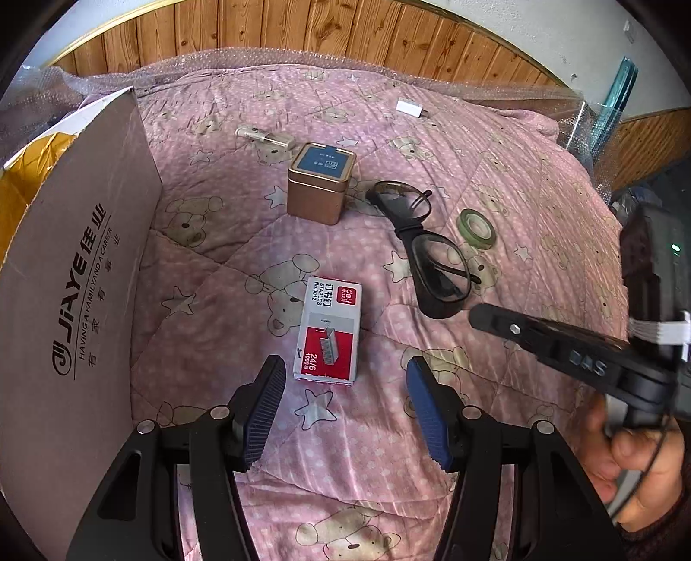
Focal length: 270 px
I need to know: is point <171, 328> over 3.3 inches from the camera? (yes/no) yes
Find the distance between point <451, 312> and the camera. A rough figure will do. Roughly 8 inches from the viewpoint.
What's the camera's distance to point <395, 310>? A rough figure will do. About 8 inches from the camera.
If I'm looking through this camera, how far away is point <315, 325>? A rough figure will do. Close to 6 inches.
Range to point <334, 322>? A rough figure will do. Estimated at 7 inches.
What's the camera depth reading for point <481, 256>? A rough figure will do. That's 10 inches.
